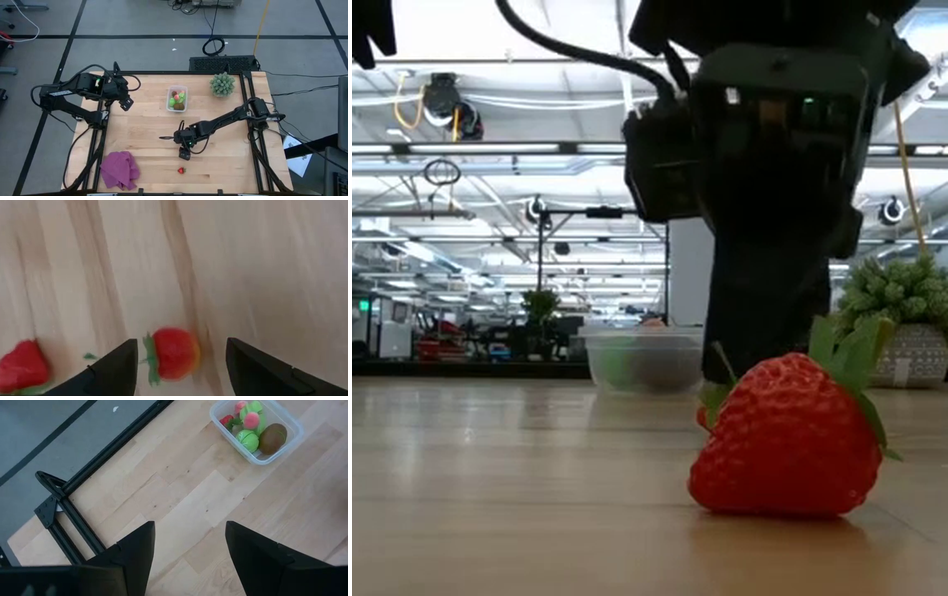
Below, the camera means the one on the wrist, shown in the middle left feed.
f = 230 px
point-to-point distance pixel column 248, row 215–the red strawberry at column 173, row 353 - 7cm.
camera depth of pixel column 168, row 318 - 12cm.
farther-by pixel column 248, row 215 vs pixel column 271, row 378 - 4cm.
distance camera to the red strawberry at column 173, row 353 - 11cm.
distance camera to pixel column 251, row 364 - 8cm.
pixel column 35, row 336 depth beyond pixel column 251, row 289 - 4cm.
